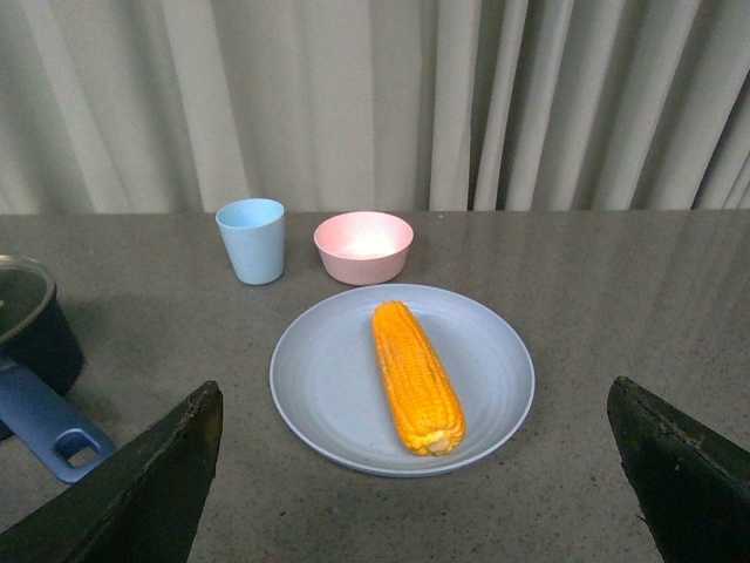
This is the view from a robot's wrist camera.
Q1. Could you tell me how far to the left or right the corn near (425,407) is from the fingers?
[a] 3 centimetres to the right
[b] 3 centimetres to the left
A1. [a] 3 centimetres to the right

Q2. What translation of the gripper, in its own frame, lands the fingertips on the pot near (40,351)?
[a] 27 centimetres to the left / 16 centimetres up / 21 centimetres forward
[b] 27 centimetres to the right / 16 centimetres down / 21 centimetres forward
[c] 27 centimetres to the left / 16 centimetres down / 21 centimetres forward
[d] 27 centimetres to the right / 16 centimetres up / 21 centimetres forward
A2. [c] 27 centimetres to the left / 16 centimetres down / 21 centimetres forward

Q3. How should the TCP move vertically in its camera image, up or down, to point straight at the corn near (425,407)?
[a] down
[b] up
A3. [a] down

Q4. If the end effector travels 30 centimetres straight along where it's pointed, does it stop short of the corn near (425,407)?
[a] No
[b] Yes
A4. [a] No

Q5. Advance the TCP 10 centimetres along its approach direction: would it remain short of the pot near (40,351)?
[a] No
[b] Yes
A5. [b] Yes

